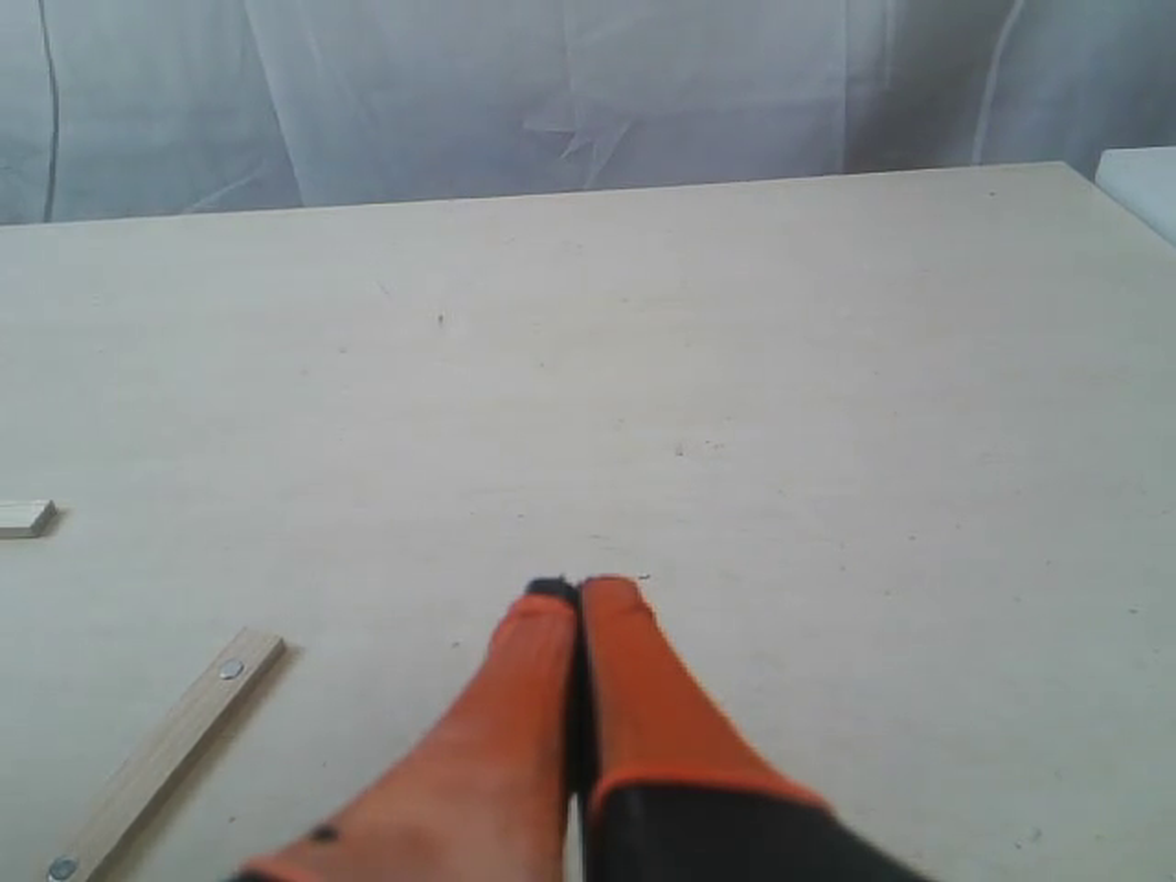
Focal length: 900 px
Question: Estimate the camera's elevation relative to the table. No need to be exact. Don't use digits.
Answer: twenty-seven centimetres

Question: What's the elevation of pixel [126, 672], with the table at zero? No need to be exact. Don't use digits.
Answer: zero centimetres

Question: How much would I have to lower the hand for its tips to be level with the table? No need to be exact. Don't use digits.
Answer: seventeen centimetres

